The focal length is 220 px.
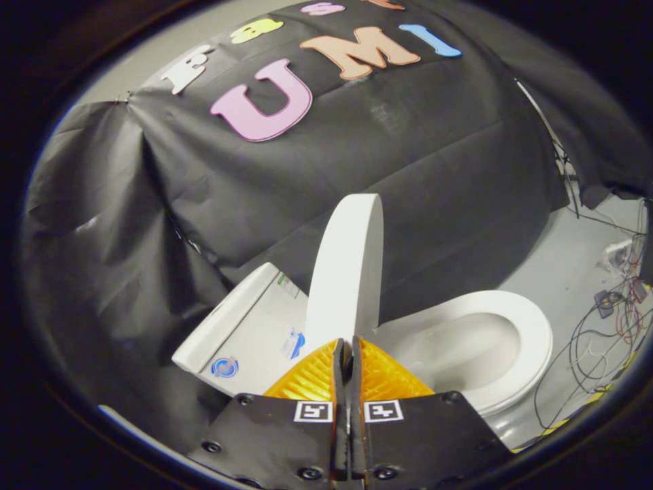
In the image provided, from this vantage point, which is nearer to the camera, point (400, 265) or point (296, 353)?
point (296, 353)

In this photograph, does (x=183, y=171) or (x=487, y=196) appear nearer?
(x=487, y=196)

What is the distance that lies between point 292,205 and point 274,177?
0.117m

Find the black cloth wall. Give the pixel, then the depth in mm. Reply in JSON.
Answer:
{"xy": [388, 170], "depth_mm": 598}

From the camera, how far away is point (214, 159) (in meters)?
0.645

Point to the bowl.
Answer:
[463, 347]

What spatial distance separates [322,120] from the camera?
566 mm

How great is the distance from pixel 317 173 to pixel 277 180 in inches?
4.88

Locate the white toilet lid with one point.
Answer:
[347, 272]

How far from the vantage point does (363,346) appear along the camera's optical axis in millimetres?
122

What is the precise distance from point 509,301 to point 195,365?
1.773ft

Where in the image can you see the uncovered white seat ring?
(534,340)

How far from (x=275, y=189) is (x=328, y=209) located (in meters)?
0.181

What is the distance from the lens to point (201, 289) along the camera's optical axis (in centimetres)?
59.0

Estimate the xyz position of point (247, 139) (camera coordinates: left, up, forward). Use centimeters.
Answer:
(26.1, 38.6, 60.9)

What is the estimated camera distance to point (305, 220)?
0.684 metres

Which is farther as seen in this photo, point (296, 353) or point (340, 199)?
point (340, 199)

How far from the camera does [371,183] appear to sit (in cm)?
61.9

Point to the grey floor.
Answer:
(558, 265)

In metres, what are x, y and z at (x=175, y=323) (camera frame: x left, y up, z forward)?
(0.381, -0.212, 0.425)

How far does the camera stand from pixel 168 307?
1.440 feet

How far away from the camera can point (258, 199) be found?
2.222ft
